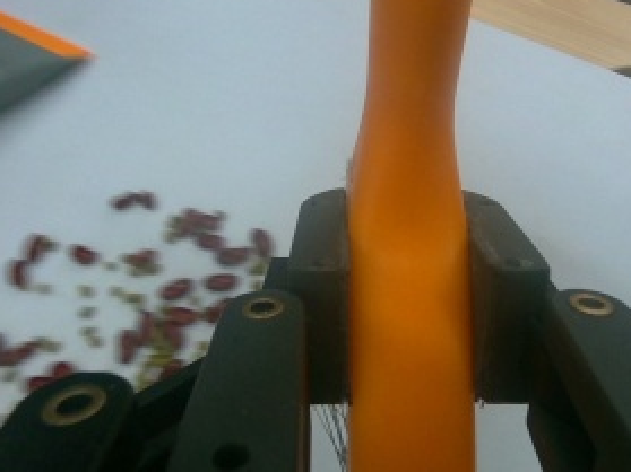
is the point at (19, 211) closer than 410 millimeters to the camera
yes
is the point at (390, 403) closer than 100 millimeters to the camera
yes
is the point at (263, 143) closer than 400 millimeters to the camera
yes
is the point at (315, 181) closer than 600 millimeters to the camera
yes
is the point at (482, 147) closer than 160 millimeters to the camera
no
is the point at (437, 324) closer than 30 millimeters to the camera
no
Estimate the camera's range to the point at (482, 452).
~186 millimeters
how far is the point at (19, 211) from the point at (263, 143) in real life
~135 millimeters
